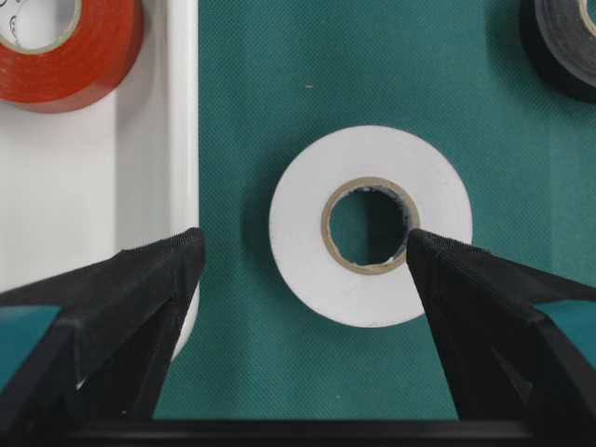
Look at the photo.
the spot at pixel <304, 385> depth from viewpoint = 0.232 m
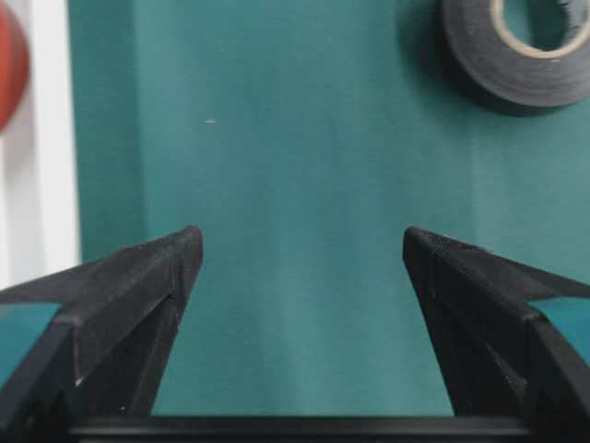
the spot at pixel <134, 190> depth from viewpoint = 0.220 m
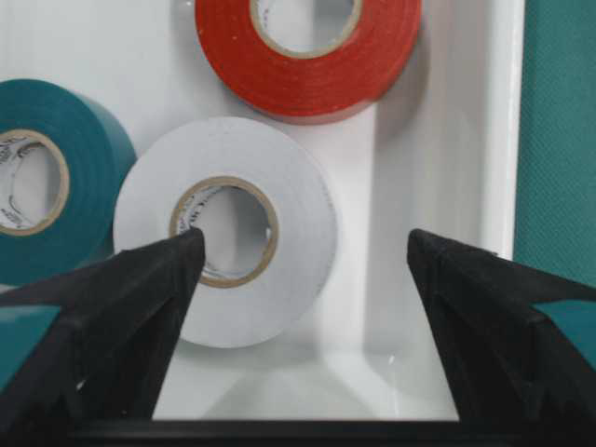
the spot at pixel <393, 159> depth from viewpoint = 0.204 m
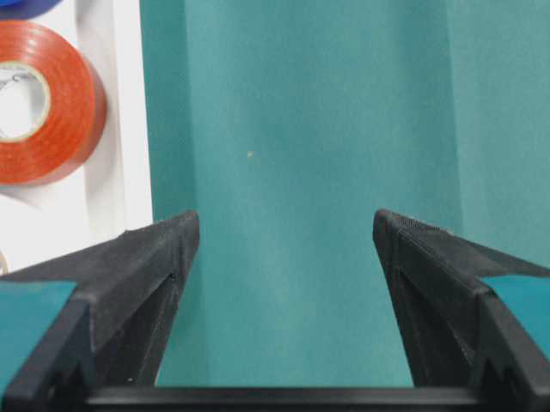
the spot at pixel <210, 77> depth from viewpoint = 0.260 m
